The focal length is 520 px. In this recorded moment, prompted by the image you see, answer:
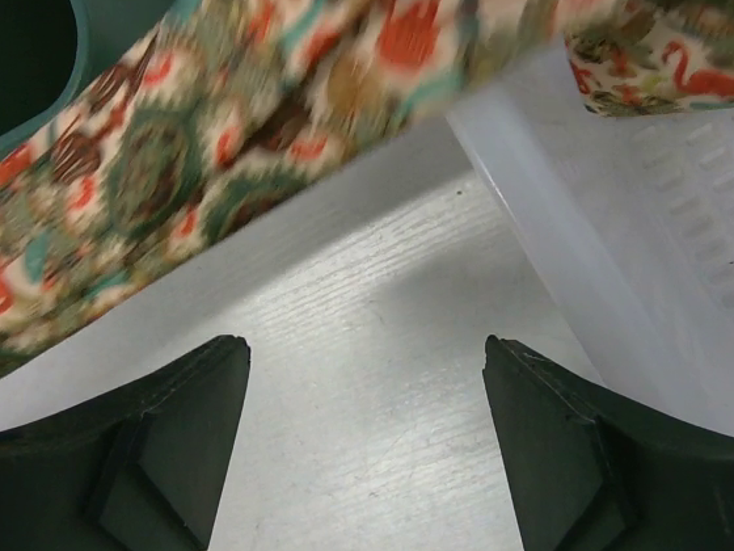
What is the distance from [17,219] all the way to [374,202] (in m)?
0.13

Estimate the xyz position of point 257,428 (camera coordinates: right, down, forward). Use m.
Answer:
(-0.052, 0.072, 0.247)

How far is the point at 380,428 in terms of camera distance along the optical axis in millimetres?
230

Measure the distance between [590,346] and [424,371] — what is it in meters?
0.07

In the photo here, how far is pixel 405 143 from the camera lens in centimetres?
21.5

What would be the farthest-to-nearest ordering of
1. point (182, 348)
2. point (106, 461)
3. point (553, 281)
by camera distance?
point (182, 348) > point (553, 281) > point (106, 461)

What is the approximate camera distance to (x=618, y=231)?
0.20m

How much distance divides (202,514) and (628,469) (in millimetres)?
87

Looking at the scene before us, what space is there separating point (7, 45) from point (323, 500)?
0.772 ft

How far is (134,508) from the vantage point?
0.08 meters

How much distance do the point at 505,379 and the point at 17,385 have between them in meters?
0.28

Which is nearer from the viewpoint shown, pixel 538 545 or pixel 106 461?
pixel 106 461

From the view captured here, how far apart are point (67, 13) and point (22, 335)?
18.7 cm

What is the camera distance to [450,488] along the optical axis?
0.22 metres

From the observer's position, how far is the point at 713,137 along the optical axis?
18.2cm

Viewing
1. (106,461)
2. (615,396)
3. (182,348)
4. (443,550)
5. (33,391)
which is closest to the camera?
(106,461)

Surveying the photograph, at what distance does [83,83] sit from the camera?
15.2 centimetres

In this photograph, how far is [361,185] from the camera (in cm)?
22.2

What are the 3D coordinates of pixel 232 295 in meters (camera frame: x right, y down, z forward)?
(-0.063, 0.009, 0.244)

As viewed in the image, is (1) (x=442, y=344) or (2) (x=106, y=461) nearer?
(2) (x=106, y=461)

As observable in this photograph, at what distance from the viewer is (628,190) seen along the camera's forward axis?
0.635 ft

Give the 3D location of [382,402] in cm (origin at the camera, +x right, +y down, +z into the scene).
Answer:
(0.7, 5.6, 22.9)

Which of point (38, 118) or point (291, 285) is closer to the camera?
point (38, 118)
